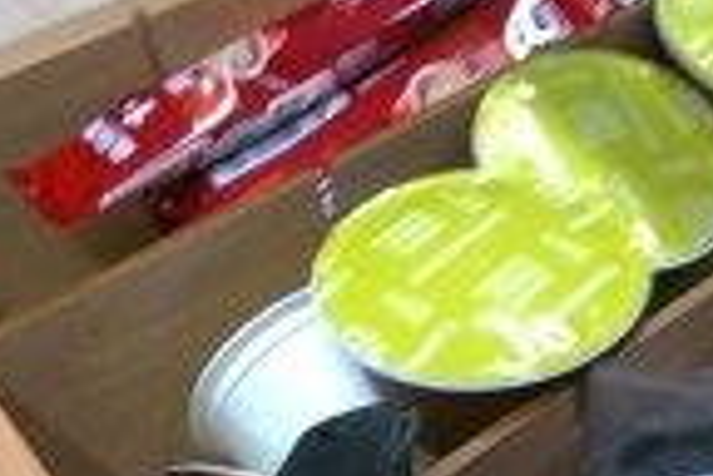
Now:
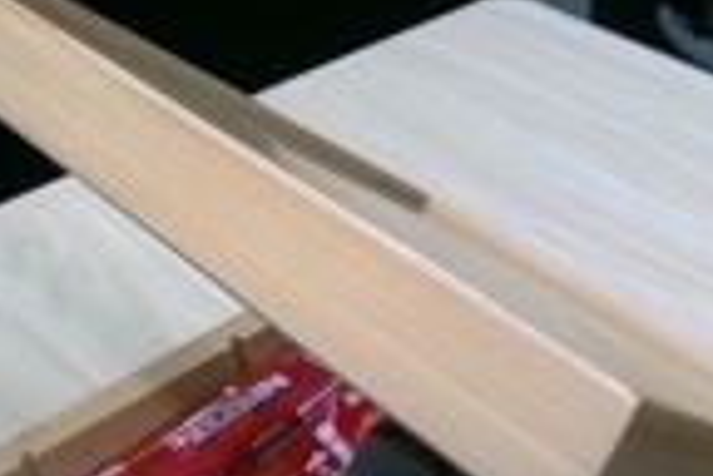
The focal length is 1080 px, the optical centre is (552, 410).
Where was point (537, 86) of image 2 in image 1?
out of view
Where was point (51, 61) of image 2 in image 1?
out of view
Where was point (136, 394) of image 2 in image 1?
out of view
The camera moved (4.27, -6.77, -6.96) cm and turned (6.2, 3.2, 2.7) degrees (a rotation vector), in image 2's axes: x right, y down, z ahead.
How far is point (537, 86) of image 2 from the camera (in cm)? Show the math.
In image 1: out of view, so can't triangulate
Estimated depth ≈ 60.2 cm
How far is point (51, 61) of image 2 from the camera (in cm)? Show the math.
In image 1: out of view, so can't triangulate
Estimated depth ≈ 12.1 cm
